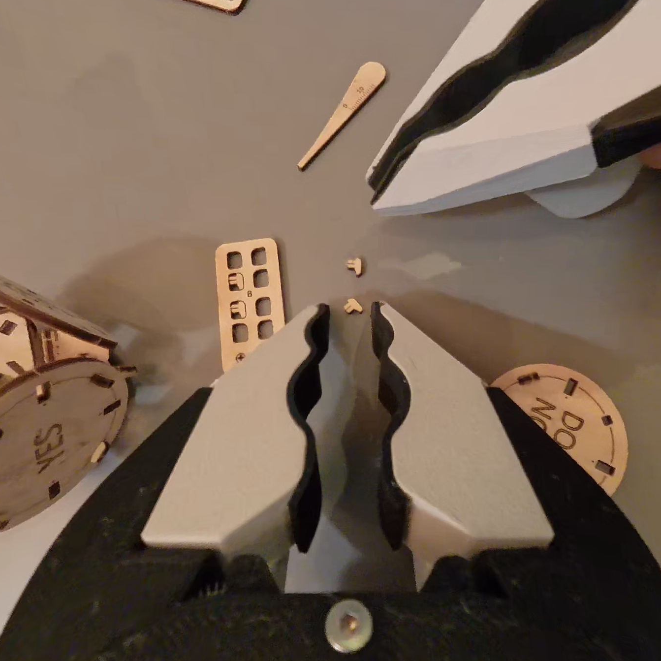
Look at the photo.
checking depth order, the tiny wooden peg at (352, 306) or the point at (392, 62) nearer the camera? the tiny wooden peg at (352, 306)
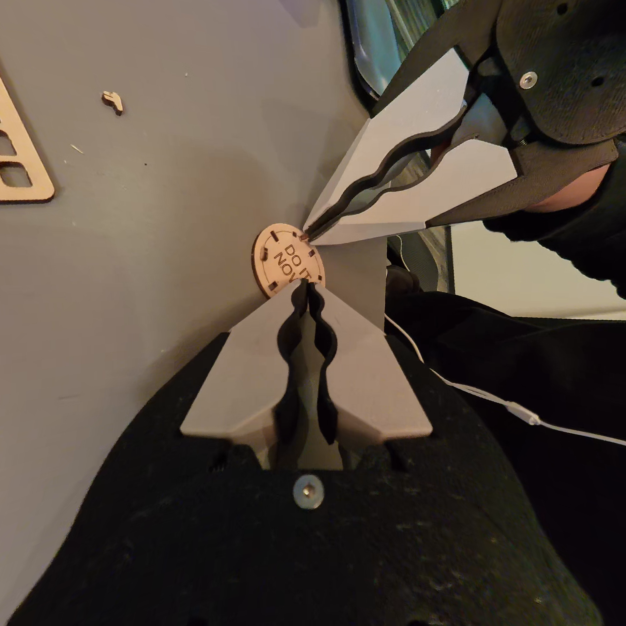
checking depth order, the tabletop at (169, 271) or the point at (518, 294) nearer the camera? the tabletop at (169, 271)
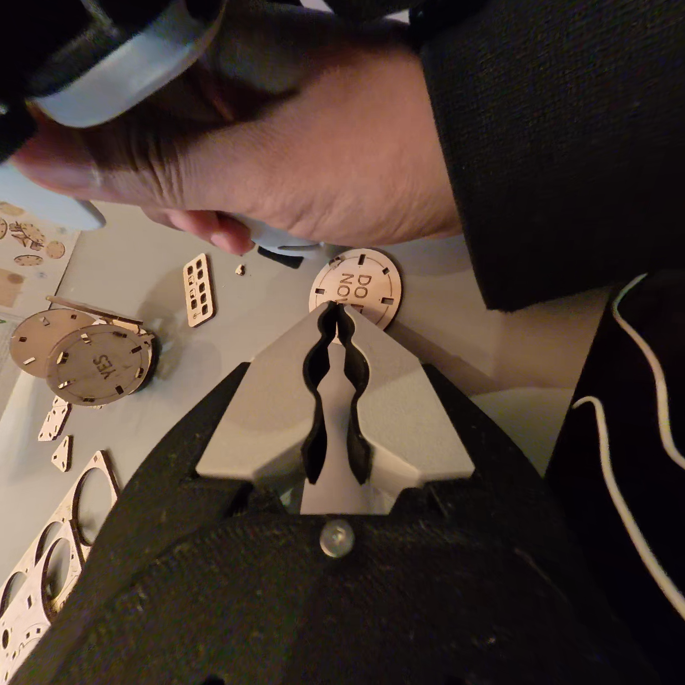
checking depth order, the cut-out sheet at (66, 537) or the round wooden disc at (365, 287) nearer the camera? the round wooden disc
